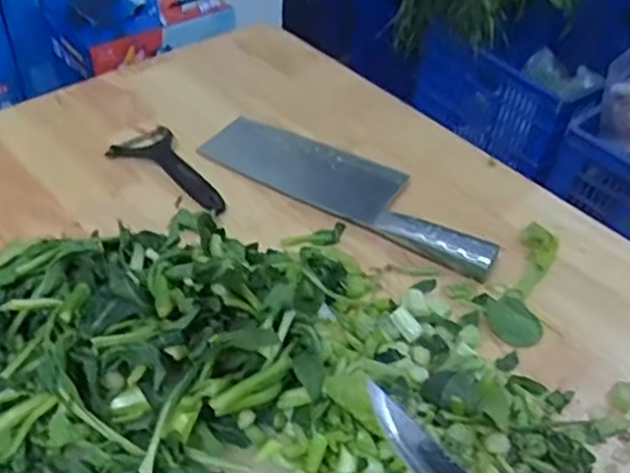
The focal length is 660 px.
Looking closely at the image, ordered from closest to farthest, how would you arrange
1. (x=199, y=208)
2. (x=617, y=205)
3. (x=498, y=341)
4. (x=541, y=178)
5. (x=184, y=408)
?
1. (x=184, y=408)
2. (x=498, y=341)
3. (x=199, y=208)
4. (x=617, y=205)
5. (x=541, y=178)

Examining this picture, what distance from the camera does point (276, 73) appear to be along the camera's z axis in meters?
0.792

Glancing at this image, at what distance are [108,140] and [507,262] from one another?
0.413 metres

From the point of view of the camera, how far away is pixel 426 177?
673 mm

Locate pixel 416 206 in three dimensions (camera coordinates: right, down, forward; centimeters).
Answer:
(10.2, -3.0, 66.0)

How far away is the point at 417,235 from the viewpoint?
1.900 feet

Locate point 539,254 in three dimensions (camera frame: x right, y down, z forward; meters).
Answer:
(0.205, 0.017, 0.597)

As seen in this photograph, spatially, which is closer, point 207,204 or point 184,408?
point 184,408

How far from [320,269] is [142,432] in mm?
199

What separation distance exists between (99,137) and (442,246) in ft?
1.208

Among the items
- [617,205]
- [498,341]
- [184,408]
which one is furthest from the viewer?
[617,205]

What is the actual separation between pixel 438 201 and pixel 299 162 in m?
0.145

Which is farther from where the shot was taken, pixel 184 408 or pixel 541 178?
pixel 541 178

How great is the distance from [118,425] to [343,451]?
5.46 inches

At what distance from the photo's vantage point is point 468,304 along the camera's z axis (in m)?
0.546

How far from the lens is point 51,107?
72.3 cm

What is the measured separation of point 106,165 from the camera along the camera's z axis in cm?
65.0

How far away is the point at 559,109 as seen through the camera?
4.917 ft

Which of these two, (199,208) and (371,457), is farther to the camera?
(199,208)

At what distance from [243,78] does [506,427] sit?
1.700 ft

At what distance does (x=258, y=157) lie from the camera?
26.62 inches

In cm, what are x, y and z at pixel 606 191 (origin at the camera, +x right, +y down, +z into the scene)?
(61.1, -9.3, 137.7)

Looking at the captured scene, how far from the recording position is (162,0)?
4.172ft
